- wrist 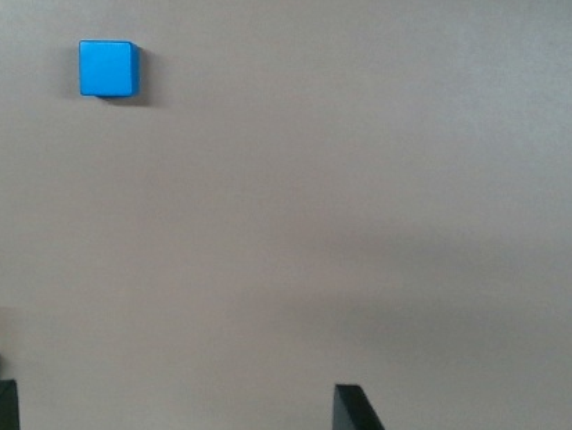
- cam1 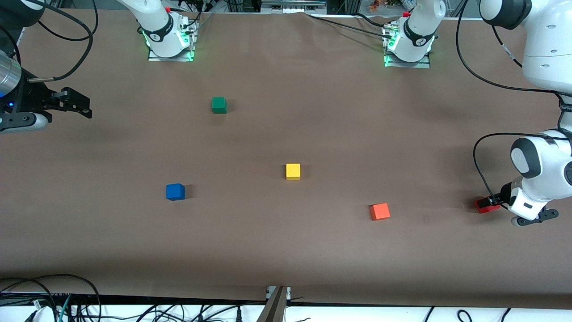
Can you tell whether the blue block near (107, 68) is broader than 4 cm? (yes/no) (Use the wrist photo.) yes
